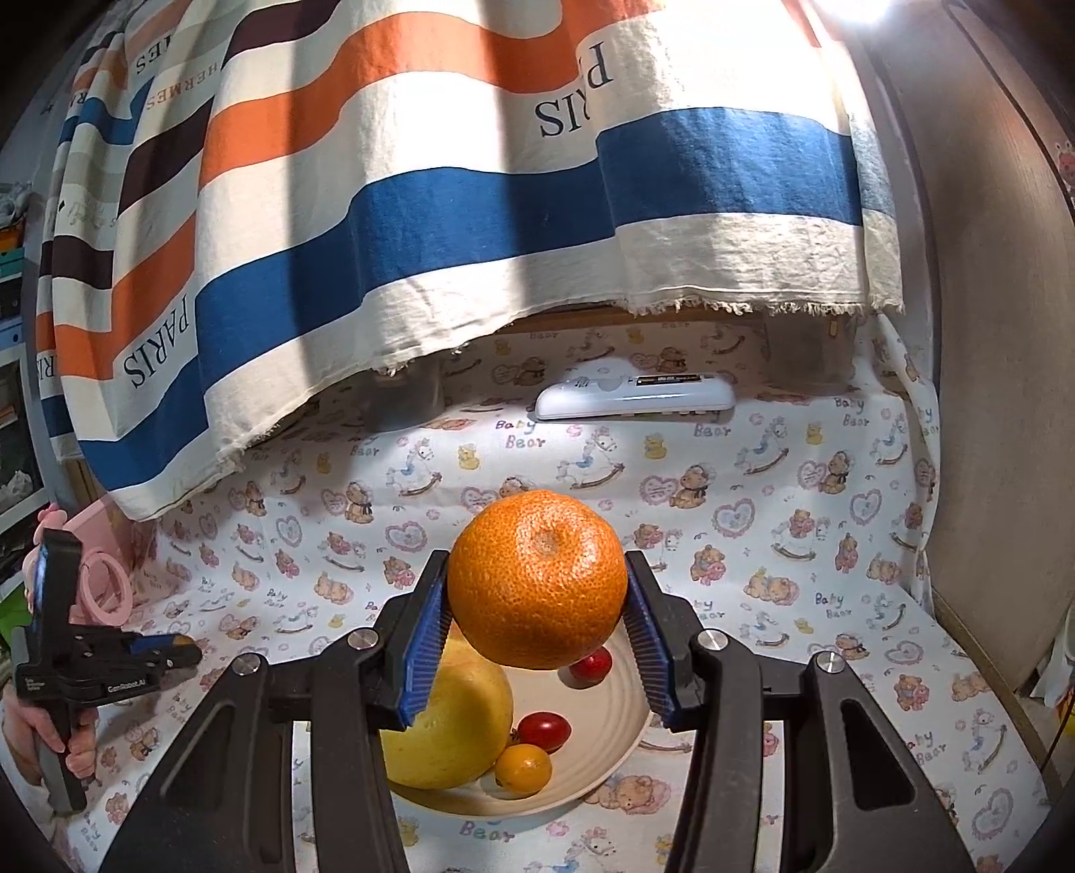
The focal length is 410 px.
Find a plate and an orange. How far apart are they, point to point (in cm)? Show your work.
Plate: pixel (606, 716), depth ≈ 20.0 cm
Orange: pixel (535, 571), depth ≈ 9.4 cm
Offset across the image ≈ 13.0 cm
Depth offset = 20.0 − 9.4 = 10.6 cm
Distance = √(offset across the image² + depth offset²) = √(13.0² + 10.6²) = 16.8 cm
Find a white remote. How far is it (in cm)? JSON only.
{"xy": [684, 392], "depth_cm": 25.8}
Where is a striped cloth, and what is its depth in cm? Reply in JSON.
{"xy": [289, 198], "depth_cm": 21.1}
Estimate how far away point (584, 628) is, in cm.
9.3
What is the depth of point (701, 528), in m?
0.300
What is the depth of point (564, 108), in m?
0.239
